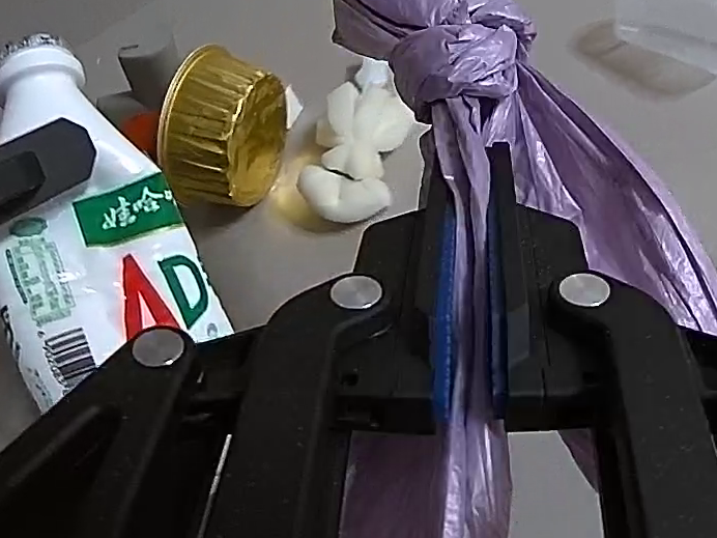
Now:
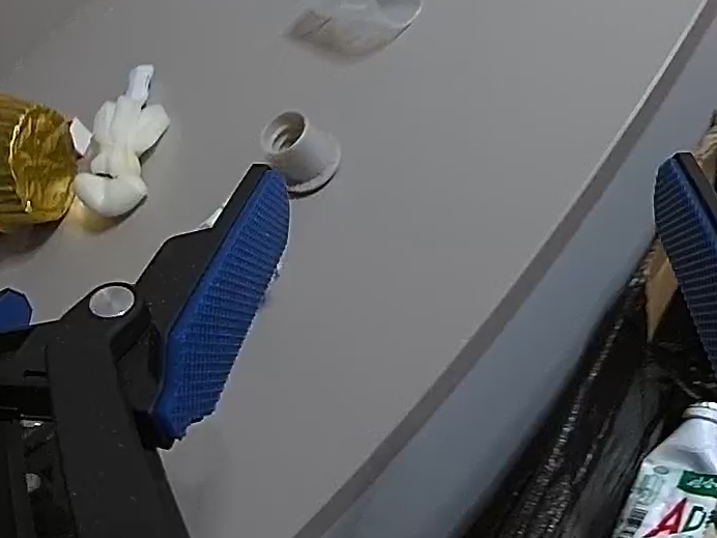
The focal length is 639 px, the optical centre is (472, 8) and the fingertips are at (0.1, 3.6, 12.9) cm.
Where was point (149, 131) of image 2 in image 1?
[397, 130]
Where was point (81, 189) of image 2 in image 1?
[308, 183]
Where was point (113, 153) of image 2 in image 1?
[356, 151]
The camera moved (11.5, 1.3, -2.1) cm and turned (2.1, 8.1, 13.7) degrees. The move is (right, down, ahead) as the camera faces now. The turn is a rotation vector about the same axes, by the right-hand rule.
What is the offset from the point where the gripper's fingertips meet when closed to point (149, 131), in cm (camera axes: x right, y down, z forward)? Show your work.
Match in image 1: (397, 130)
Lens distortion: too large to triangulate
Depth ≈ 31.4 cm
Right of the camera ≈ -17.7 cm
Down from the camera ≈ 6.7 cm
Offset = (right, down, depth) − fingertips = (-17.7, 6.7, 31.4) − (0.1, 3.6, 12.9) = (-17.8, 3.1, 18.5) cm
Between the fingers? no
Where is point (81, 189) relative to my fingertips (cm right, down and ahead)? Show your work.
Match in image 1: (308, 183)
Lens distortion: too large to triangulate
Depth ≈ 27.8 cm
Right of the camera ≈ -20.4 cm
Down from the camera ≈ 9.4 cm
Offset = (right, down, depth) − fingertips = (-20.4, 9.4, 27.8) − (0.1, 3.6, 12.9) = (-20.5, 5.8, 14.9) cm
Between the fingers? no
